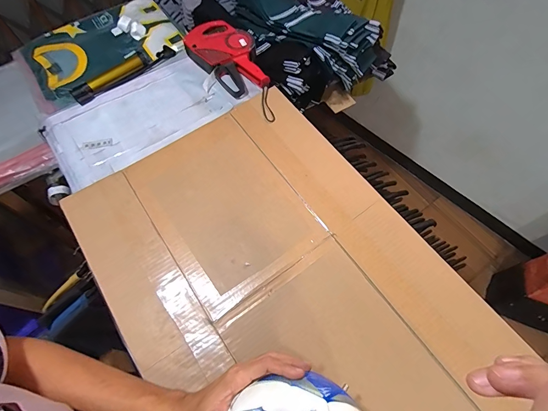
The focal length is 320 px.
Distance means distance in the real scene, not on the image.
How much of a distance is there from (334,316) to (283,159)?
1.038ft

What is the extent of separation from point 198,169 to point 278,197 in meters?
0.172

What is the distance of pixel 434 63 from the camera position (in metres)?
1.480

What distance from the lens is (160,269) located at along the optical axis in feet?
1.859

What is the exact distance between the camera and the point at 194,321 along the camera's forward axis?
52.7 centimetres

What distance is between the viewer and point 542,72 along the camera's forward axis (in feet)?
4.145

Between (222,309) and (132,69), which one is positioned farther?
(132,69)

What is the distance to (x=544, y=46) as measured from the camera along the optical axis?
1.212 m

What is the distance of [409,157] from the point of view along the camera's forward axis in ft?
5.953

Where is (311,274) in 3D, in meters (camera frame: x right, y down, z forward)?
(0.065, 0.120, 0.548)

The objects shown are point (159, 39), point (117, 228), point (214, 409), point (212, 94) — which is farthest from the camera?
point (159, 39)

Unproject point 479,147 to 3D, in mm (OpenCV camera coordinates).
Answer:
(1011, -284, 1559)

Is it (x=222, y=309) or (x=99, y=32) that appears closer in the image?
(x=222, y=309)

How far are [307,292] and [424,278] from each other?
0.645 feet

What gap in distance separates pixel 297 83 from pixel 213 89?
0.670 feet

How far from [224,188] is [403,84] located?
1.361 meters

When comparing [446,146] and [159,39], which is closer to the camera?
[159,39]

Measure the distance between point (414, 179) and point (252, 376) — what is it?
65.74 inches

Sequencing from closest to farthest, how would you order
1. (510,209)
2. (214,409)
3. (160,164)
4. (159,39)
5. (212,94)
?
(214,409) → (160,164) → (212,94) → (159,39) → (510,209)

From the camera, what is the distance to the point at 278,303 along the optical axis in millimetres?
535

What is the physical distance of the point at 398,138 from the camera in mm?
1796

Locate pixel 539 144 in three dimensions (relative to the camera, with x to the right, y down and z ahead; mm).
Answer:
(1164, -267, 1382)

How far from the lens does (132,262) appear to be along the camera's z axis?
0.573 meters
